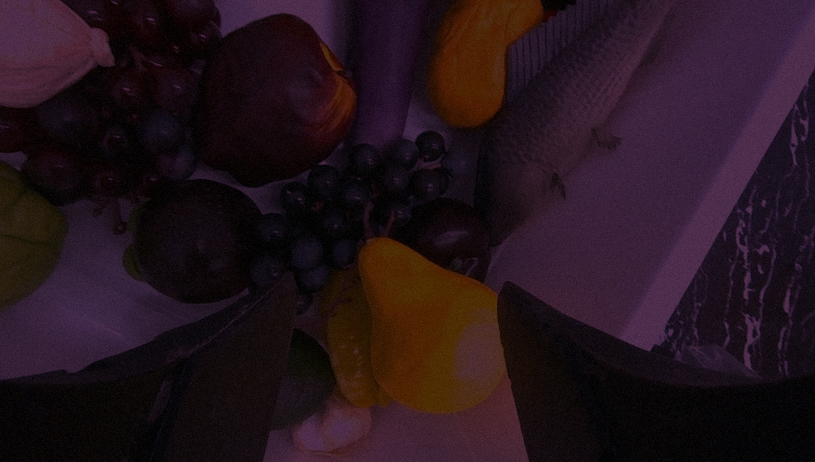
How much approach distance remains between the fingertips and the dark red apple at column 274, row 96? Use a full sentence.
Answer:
Looking down the gripper's axis, the fingertips are behind the dark red apple at column 274, row 96 by 3.3 inches.
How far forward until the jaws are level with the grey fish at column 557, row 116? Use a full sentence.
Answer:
To be level with the grey fish at column 557, row 116, the gripper must still advance 4.7 inches.
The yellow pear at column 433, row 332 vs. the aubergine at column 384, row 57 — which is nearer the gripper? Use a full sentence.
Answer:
Of the aubergine at column 384, row 57 and the yellow pear at column 433, row 332, the fingertips are closer to the yellow pear.
